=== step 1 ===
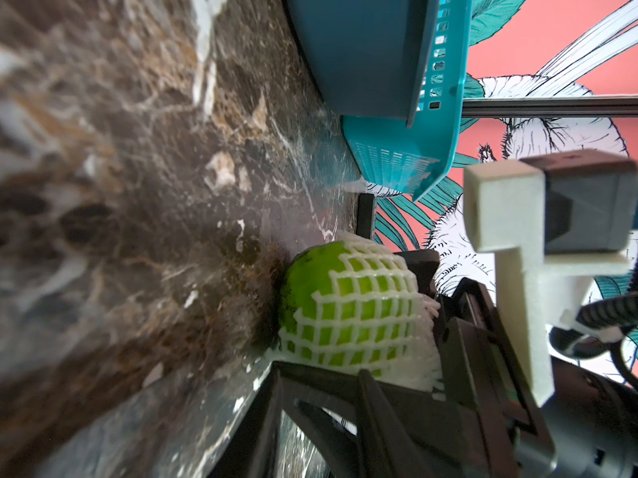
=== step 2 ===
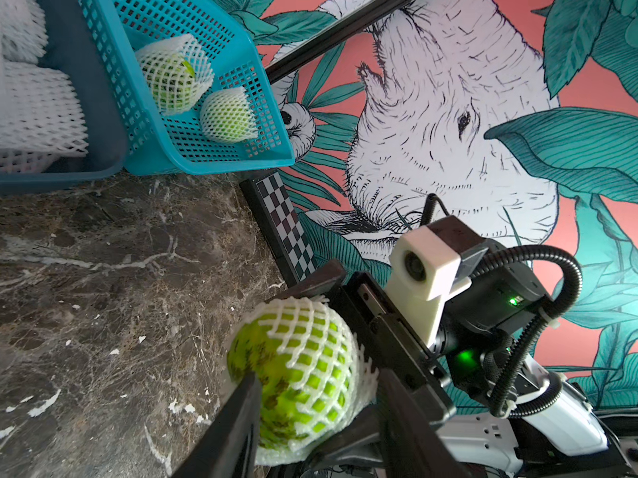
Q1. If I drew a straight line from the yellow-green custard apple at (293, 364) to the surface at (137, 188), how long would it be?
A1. They're about 0.314 m apart.

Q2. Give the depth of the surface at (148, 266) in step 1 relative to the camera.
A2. 0.066 m, roughly.

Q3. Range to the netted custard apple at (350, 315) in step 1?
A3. Somewhere near 0.122 m.

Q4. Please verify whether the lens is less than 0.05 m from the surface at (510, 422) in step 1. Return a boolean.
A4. false

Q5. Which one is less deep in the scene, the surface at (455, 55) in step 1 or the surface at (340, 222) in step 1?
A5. The surface at (455, 55) in step 1 sits closer.

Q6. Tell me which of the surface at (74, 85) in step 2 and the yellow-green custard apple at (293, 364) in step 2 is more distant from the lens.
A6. The surface at (74, 85) in step 2 is further away.

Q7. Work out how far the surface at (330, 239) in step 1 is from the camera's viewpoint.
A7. About 0.282 m.

